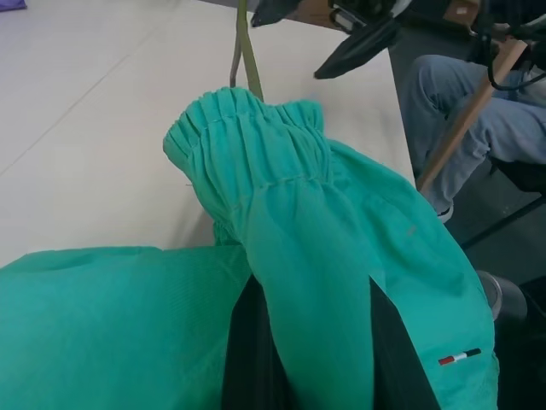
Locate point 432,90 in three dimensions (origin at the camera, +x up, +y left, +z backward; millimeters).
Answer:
(355, -483, -1006)

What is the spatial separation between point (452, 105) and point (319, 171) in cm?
109.1

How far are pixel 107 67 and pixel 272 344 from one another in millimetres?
476

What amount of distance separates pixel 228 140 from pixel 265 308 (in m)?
0.045

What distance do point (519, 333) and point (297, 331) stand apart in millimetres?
397

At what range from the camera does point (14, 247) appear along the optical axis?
0.789 ft

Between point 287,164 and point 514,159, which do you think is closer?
point 287,164

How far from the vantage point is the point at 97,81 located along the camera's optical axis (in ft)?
1.337

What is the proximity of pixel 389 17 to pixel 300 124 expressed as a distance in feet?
0.648

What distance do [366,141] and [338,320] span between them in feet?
1.233

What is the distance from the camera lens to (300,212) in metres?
0.072

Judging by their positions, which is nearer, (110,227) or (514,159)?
(110,227)

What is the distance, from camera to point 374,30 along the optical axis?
0.781 feet

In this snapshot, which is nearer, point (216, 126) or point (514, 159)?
point (216, 126)

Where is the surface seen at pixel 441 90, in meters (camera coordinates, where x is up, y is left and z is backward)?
(0.348, -0.505, -0.993)

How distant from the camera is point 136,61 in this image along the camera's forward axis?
0.455 metres

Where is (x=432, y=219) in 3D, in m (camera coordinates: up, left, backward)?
(-0.006, -0.089, -0.185)

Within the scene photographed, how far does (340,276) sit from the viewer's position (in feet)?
0.206

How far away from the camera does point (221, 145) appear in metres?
0.089

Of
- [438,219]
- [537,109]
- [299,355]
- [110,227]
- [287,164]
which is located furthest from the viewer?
[537,109]

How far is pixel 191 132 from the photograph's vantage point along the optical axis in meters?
0.096

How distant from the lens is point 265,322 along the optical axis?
0.064 meters

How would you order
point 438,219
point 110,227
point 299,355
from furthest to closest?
point 110,227 → point 438,219 → point 299,355
